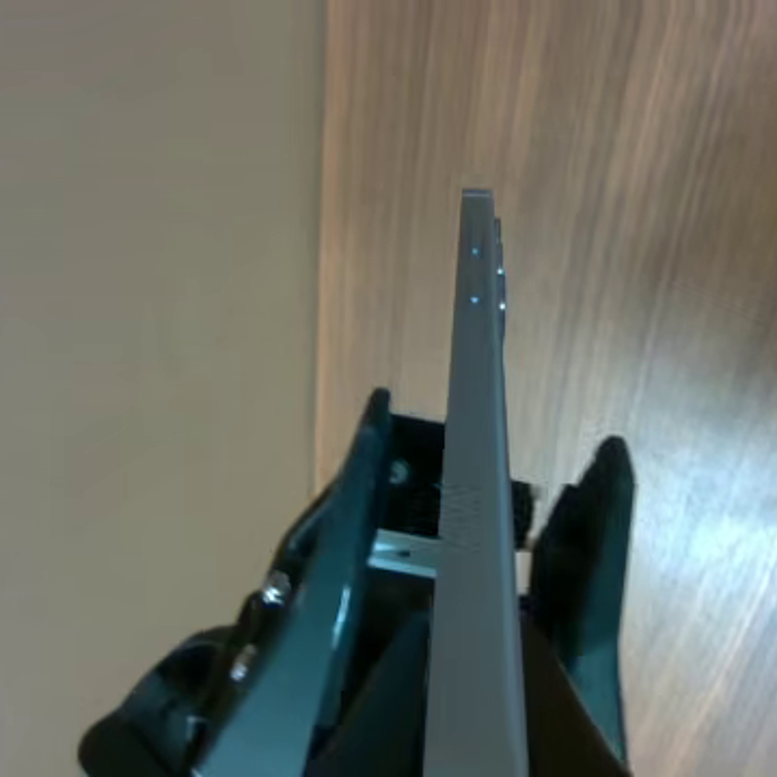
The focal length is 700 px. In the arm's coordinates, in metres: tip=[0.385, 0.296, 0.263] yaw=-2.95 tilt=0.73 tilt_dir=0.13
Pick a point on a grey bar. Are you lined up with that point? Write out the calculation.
Grey bar: pixel (475, 719)
Where the gripper would land, going straight down: (629, 519)
Offset right in the image: about 0.018 m, after correcting for the viewing angle (in raw pixels, the point is left of the landing spot)
Offset up in the image: about 0.014 m, after correcting for the viewing angle (in raw pixels, the point is below the landing spot)
Image right, in the arm's axes = (cos(yaw), sin(yaw)) = (cos(-2.95), sin(-2.95)) = (-0.982, -0.190)
Image up, in the arm's axes = (-sin(yaw), cos(yaw)) = (0.190, -0.982)
Move = offset right * image right + offset up * image up = 0.018 * (-0.982, -0.190) + 0.014 * (0.190, -0.982) = (-0.015, -0.017) m
Target = tip + move = (0.385, 0.296) + (-0.015, -0.017) = (0.370, 0.279) m
Distance to move = sqrt((-0.015)^2 + (-0.017)^2) = 0.023 m
Lined up (within 0.02 m)? 0.023 >= 0.02, so no
